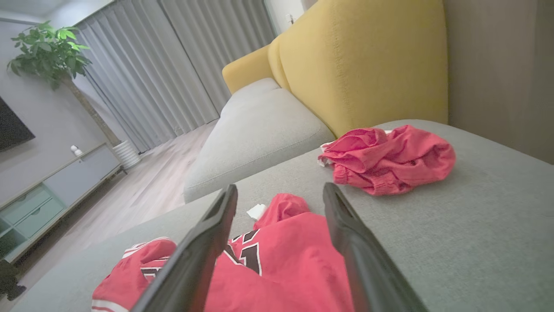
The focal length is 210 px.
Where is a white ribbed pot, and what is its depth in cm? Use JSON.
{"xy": [130, 157], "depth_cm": 319.5}
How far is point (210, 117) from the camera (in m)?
3.826
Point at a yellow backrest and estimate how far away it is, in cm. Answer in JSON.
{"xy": [358, 62], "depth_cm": 51.6}
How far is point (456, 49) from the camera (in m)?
0.508
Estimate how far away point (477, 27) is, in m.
0.438
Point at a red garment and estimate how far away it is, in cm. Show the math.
Location: (389, 163)
Opposite edges: (385, 132), (389, 194)
Span in pixels = sqrt((389 - 385)**2 + (194 - 132)**2) = 62 px
Physical span ~ 8.7 cm
Depth = focal length * physical span / span in pixels = 210 * 8.7 / 62 = 29.5 cm
